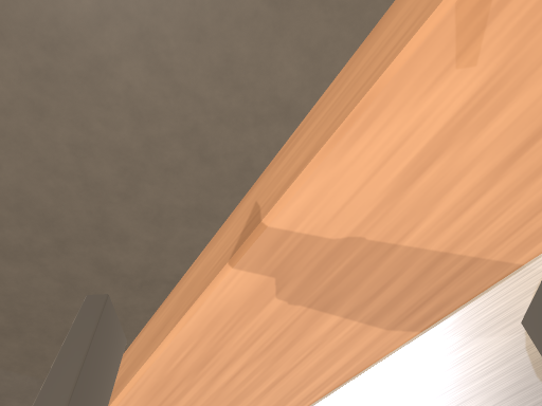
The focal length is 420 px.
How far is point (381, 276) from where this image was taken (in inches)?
6.12

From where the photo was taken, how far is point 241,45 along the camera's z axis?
721 mm

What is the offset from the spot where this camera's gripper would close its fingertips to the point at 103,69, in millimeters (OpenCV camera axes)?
(-300, -255, 619)

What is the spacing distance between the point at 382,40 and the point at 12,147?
844 mm

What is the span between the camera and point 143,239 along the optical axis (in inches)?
37.07

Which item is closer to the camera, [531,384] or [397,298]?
[397,298]

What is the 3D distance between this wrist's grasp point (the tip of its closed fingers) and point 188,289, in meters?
0.08

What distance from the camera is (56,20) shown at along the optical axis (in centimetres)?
67.2

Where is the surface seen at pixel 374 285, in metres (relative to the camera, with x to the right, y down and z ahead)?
(0.039, 0.031, 0.158)

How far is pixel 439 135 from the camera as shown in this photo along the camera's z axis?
0.12 m

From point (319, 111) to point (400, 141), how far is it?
29 millimetres

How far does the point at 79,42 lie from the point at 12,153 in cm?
26.3

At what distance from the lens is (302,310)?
162 mm

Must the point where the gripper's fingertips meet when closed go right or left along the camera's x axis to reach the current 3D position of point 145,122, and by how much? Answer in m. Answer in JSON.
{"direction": "left", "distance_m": 0.246}

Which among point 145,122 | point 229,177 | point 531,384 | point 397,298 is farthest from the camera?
point 229,177

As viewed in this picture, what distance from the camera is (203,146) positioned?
32.43 inches

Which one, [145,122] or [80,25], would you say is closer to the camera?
[80,25]

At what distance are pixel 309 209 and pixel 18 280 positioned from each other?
1.05m

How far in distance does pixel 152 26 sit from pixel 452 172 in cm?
67.3

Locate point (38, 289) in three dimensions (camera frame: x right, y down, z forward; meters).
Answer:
(-0.548, 0.204, 0.997)

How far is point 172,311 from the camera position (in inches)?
6.87

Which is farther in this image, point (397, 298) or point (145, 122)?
point (145, 122)

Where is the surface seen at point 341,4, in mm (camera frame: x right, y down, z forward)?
(116, -328, 698)

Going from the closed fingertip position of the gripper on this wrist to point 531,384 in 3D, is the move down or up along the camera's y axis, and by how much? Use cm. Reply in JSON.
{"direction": "down", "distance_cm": 6.3}

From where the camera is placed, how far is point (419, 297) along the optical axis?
16.4 cm

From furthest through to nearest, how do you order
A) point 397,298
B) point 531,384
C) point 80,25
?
point 80,25
point 531,384
point 397,298

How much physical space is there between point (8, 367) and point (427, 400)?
128.0 cm
